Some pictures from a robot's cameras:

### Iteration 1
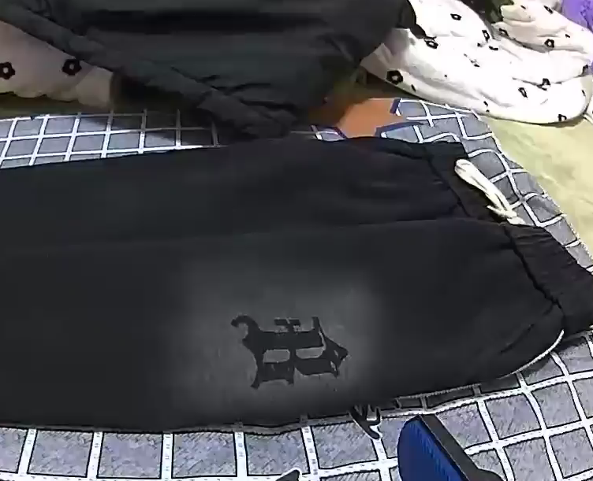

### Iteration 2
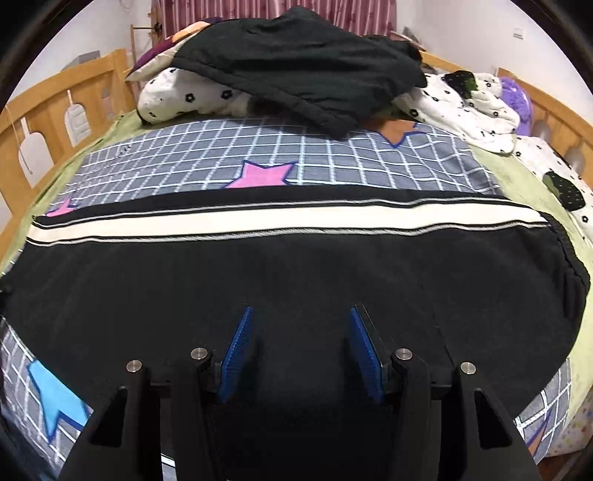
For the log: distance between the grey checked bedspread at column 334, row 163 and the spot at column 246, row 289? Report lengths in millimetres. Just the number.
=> 233
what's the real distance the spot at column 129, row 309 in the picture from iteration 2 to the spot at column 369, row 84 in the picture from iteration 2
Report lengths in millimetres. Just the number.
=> 486
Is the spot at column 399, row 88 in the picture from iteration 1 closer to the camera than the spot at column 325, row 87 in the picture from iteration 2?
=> no
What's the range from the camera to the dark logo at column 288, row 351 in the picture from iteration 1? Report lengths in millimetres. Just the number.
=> 307
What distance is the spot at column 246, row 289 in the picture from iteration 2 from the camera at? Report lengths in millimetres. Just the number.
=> 168
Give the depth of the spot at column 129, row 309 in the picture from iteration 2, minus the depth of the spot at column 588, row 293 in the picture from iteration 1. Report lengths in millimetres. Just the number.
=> -198
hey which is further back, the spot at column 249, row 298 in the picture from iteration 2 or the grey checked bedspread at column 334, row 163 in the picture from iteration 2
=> grey checked bedspread at column 334, row 163 in the picture from iteration 2
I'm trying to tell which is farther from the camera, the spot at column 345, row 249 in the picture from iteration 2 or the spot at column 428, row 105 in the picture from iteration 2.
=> spot at column 428, row 105 in the picture from iteration 2
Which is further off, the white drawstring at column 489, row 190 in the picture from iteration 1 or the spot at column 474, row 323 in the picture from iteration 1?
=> white drawstring at column 489, row 190 in the picture from iteration 1
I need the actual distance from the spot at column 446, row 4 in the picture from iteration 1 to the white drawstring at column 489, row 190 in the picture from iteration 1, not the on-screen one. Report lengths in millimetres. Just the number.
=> 733
